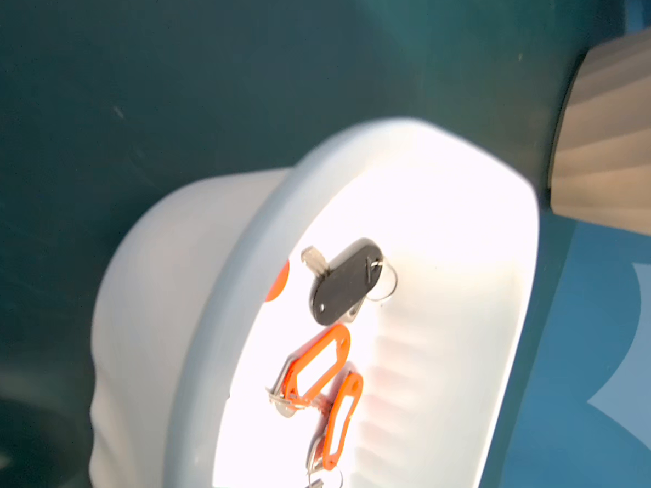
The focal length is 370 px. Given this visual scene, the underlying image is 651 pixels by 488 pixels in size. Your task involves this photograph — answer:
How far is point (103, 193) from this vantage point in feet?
0.279

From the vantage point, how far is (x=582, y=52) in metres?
0.392

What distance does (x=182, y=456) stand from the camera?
0.176 ft

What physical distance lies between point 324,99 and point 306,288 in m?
0.066

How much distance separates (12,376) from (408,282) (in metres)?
0.163

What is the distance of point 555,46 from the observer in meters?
0.328

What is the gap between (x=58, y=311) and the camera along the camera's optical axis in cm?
8.0

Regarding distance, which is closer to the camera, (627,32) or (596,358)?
(627,32)

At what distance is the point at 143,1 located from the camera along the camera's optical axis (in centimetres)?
8.7

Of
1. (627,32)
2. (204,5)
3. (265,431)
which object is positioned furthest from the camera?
(627,32)

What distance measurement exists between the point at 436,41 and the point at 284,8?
98mm

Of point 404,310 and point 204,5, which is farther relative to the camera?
point 404,310

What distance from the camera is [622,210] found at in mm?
368

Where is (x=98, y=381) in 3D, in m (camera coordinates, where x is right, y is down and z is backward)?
(-0.057, 0.032, -0.081)

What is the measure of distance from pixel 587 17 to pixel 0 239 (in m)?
0.446

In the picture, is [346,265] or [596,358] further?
[596,358]

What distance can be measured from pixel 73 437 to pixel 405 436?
16.3 cm

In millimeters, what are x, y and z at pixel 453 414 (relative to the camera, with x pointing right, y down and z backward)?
(62, 81, -190)

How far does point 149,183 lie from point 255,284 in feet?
0.175

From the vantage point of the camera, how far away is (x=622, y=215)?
0.371 metres

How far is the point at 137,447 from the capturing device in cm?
6.4

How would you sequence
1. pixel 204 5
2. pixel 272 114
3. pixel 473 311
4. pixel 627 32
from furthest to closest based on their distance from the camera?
pixel 627 32, pixel 473 311, pixel 272 114, pixel 204 5

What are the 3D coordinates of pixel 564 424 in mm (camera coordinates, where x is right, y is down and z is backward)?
(365, 267, -621)
